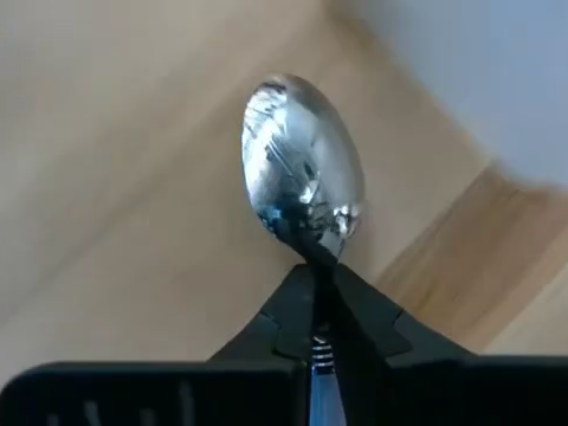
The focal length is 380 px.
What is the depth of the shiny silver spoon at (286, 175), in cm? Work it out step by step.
Physical size ≈ 3.3 cm
Edges: (247, 187), (357, 155)
Size in the image = √((357 - 247)² + (187 - 155)²) = 115 px
Depth = focal length × physical size / size in the image = 380 × 3.3 / 115 = 10.9 cm
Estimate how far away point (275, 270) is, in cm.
11.4
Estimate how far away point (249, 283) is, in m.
0.11
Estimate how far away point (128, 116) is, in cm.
10.9
